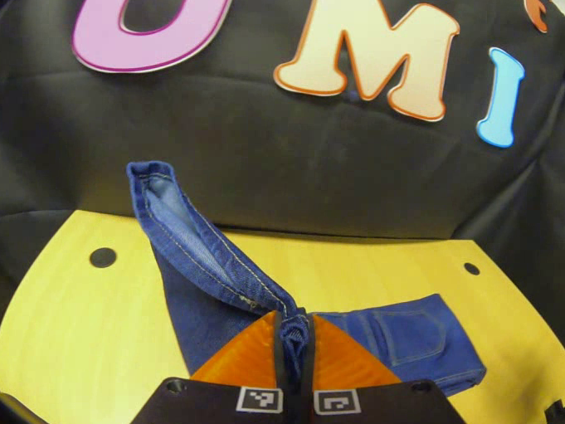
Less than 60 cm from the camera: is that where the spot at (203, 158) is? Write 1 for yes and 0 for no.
1

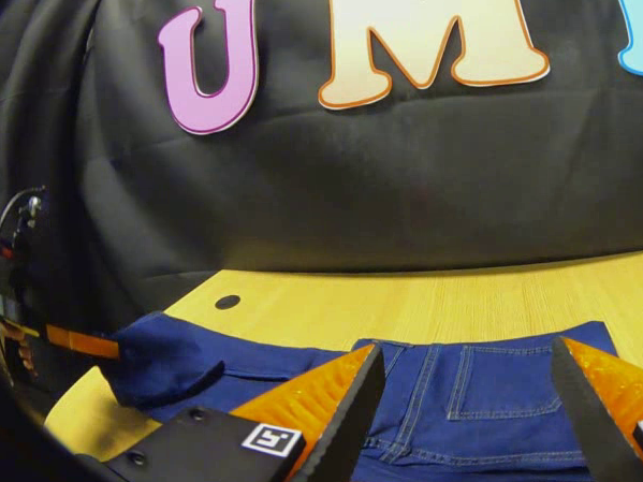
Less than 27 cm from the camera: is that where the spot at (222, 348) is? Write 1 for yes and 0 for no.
0

